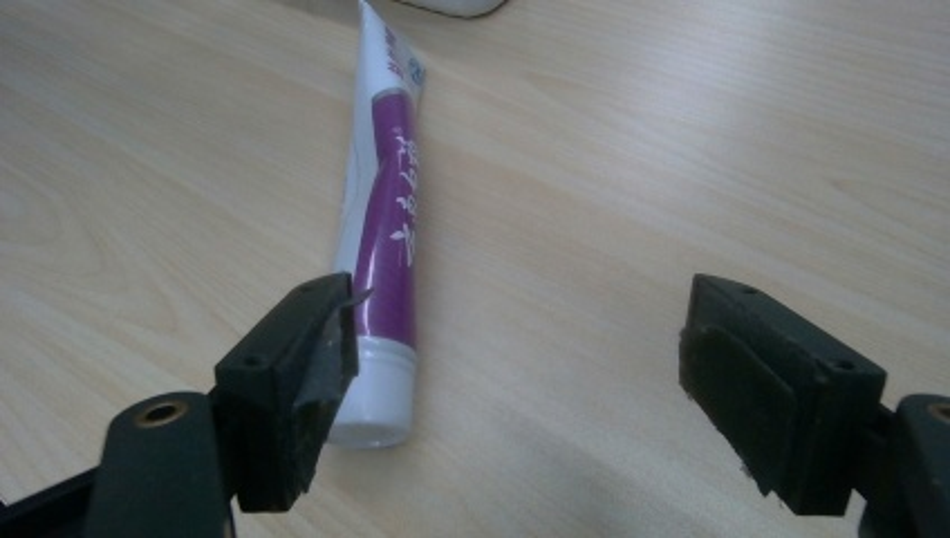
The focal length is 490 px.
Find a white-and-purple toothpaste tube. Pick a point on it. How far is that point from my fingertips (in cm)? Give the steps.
Where the fingertips would meet: pixel (512, 297), depth ≈ 11.2 cm
White-and-purple toothpaste tube: pixel (377, 229), depth ≈ 15.2 cm
Ahead = object depth − fingertip depth = 15.2 − 11.2 = 4.0 cm
Right of the fingertips ≈ -3.9 cm
Down from the fingertips ≈ -1.9 cm
Total distance = √(ahead² + right² + down²) = √(4.0² + (-3.9)² + (-1.9)²) = 5.9 cm
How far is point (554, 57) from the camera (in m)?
0.260
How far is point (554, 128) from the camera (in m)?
0.227
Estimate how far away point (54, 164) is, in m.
0.222
